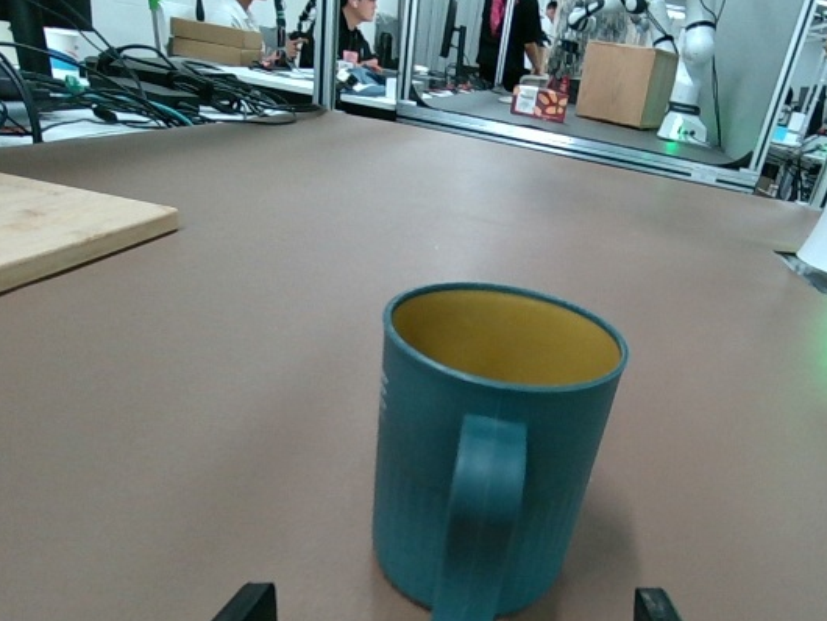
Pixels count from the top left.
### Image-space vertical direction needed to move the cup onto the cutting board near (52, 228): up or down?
Up.

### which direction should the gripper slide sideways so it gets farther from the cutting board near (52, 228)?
Right.

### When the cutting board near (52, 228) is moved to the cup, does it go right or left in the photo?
Right.

